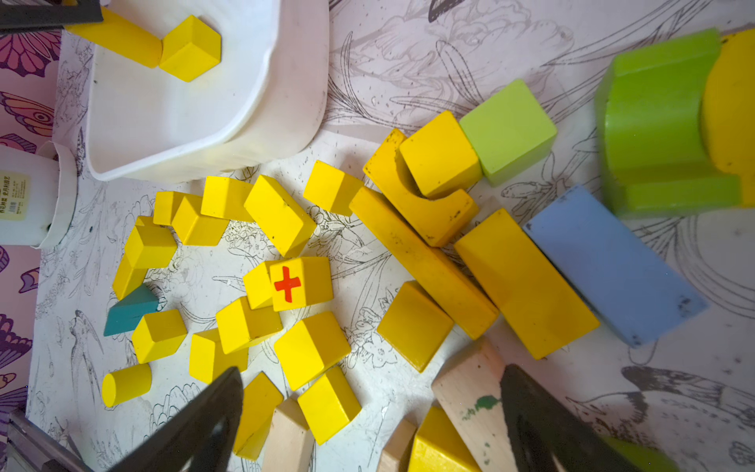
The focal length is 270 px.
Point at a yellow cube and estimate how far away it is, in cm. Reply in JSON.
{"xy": [192, 41], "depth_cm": 24.2}
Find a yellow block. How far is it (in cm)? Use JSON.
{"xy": [549, 317], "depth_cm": 11.8}
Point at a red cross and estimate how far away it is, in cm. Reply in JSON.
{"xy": [287, 284], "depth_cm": 17.0}
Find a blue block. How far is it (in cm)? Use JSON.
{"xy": [641, 297], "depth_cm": 10.5}
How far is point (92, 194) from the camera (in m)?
0.393
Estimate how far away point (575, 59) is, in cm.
13.4
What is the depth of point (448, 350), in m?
0.150
